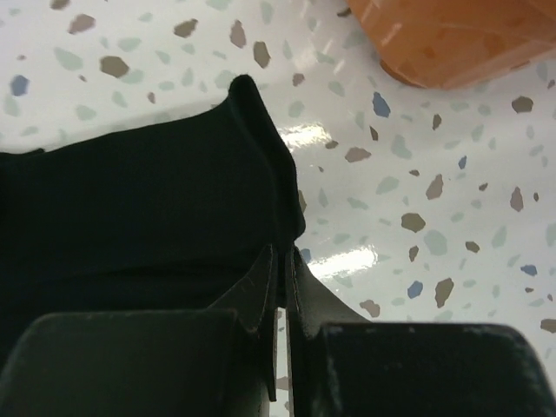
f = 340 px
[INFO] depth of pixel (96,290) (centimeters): 24.8
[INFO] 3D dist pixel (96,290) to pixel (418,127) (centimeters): 28.0
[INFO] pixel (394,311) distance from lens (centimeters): 28.9
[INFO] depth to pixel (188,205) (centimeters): 25.2
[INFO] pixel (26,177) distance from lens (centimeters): 24.6
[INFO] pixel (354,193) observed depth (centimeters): 27.9
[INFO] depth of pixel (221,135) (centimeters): 25.7
